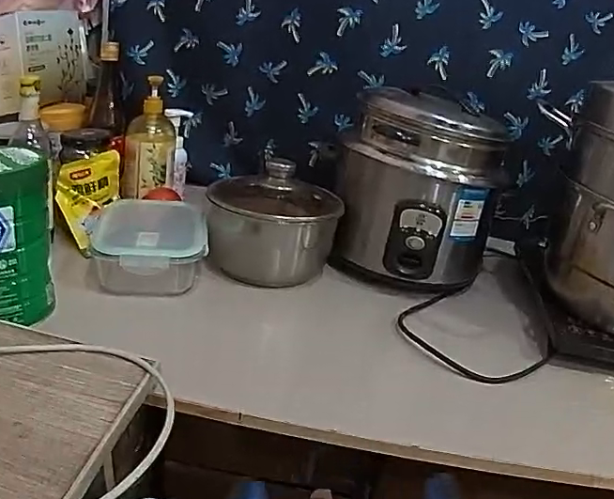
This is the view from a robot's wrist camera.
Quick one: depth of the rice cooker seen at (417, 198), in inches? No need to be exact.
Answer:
29 in
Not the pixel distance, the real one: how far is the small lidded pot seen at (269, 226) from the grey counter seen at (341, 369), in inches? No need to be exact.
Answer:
9 in
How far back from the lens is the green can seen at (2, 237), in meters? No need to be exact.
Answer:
0.54 m
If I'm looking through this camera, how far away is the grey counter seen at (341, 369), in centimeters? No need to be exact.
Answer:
61 cm
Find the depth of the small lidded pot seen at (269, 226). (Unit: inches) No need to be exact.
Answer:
29 in
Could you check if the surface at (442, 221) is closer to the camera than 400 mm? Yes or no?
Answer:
no
